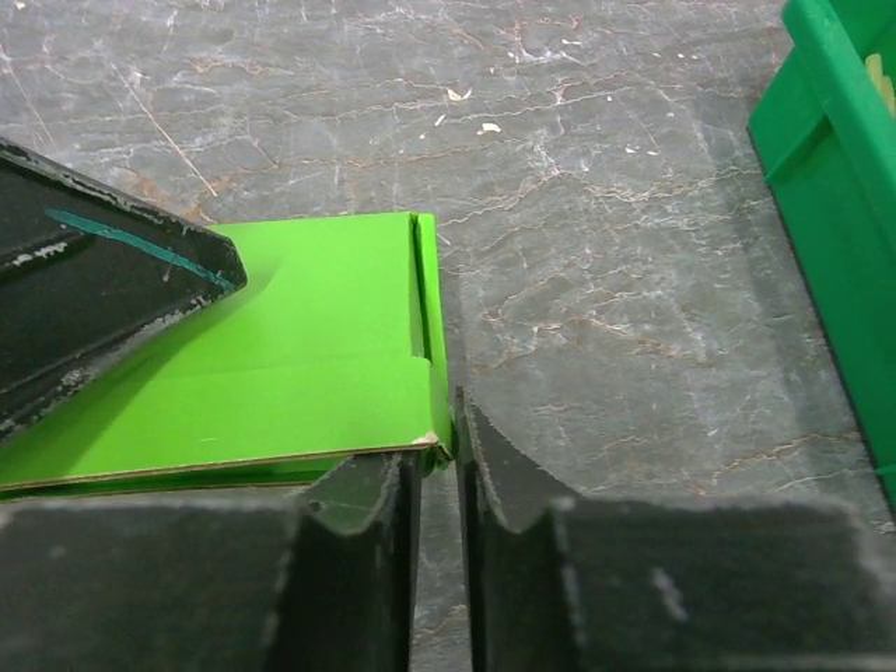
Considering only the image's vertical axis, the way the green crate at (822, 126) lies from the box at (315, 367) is up.
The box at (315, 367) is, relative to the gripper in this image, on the left.
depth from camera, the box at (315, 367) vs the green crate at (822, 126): closer
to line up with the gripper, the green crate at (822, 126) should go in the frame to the left.
